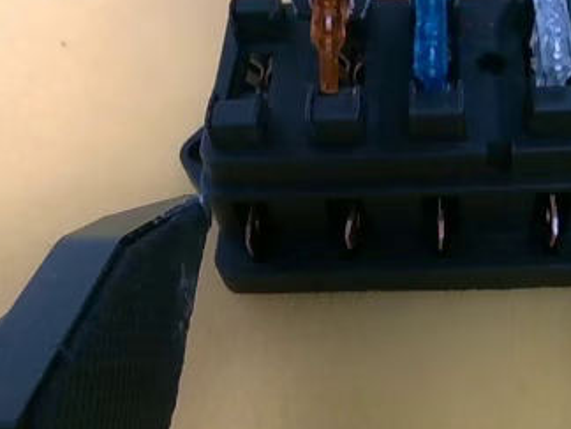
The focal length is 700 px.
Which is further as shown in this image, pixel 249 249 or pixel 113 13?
pixel 113 13

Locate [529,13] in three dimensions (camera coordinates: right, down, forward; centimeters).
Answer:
(3.9, -3.2, 10.7)

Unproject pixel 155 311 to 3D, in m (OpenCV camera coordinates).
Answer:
(-0.015, 0.011, 0.086)

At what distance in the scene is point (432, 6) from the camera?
10.4cm

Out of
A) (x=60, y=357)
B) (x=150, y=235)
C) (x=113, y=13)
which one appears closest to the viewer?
(x=60, y=357)

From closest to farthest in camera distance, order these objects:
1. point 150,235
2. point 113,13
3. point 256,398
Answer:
point 150,235
point 256,398
point 113,13

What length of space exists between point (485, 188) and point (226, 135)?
0.039 m

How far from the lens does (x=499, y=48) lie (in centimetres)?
10.8

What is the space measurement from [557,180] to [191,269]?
55mm

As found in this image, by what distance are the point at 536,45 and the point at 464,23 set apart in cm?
1.5

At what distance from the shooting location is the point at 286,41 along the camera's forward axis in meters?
0.117

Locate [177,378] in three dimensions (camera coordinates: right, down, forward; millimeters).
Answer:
(-14, 22, 97)

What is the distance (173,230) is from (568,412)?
6.4 centimetres

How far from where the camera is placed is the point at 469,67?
107 mm

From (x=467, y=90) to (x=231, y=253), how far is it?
0.047m

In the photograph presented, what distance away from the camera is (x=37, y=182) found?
14.5cm

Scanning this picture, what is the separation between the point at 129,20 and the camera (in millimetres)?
169

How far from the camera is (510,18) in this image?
112mm

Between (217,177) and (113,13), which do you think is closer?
(217,177)

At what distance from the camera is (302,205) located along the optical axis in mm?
109

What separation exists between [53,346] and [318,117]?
0.049 m

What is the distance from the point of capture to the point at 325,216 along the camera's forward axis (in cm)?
11.0

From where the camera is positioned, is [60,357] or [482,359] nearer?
[60,357]
